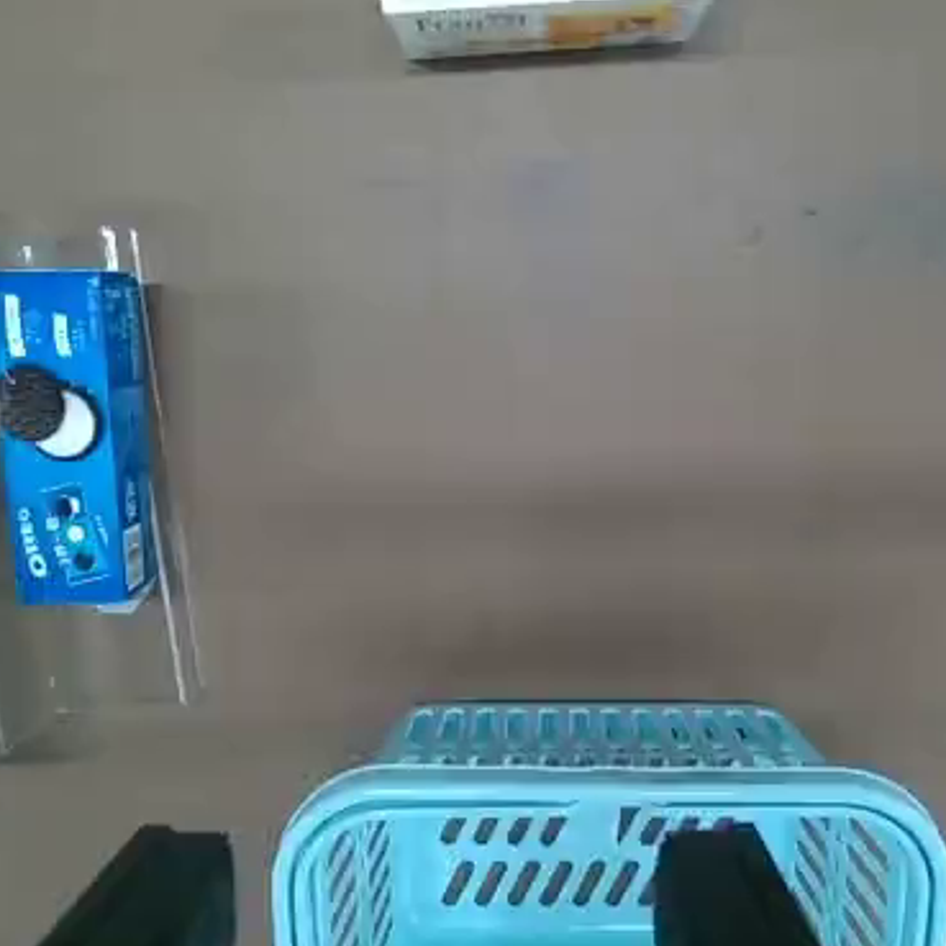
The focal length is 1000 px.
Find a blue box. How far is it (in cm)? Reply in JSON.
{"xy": [60, 437], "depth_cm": 51.5}
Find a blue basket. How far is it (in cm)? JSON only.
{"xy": [608, 734], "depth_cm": 57.8}
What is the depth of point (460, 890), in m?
0.662
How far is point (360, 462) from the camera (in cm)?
60.0
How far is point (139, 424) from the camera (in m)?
0.555
